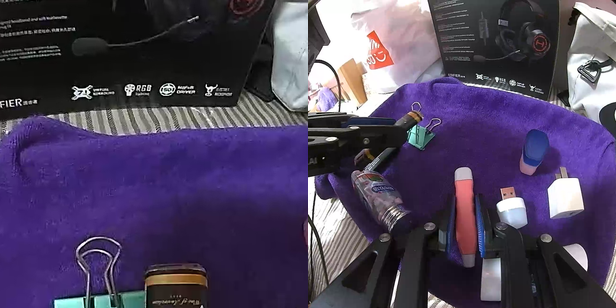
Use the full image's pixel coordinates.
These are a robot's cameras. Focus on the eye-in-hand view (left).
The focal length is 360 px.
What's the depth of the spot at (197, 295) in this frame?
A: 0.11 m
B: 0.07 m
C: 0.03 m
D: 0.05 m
A: 0.11 m
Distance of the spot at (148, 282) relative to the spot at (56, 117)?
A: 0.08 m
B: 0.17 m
B: 0.17 m
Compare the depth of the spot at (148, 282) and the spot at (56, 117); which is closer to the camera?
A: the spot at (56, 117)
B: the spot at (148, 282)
B: the spot at (148, 282)
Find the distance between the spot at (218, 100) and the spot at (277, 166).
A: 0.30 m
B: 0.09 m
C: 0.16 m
B: 0.09 m
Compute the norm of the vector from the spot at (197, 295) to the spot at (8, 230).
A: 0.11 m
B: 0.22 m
A: 0.11 m
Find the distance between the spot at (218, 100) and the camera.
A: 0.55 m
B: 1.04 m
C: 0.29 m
C: 0.29 m
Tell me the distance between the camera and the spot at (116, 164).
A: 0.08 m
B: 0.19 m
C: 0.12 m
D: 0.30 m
B: 0.19 m
